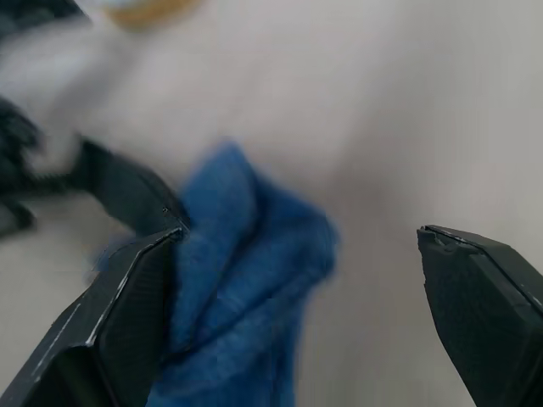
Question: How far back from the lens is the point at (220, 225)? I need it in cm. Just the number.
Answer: 9.6

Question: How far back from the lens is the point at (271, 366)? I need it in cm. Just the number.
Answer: 8.9

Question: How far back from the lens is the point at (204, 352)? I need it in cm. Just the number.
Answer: 8.0

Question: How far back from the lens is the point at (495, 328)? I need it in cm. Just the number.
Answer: 6.3

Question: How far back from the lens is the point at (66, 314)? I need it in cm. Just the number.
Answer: 6.1

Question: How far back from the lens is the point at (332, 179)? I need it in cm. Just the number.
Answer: 13.6

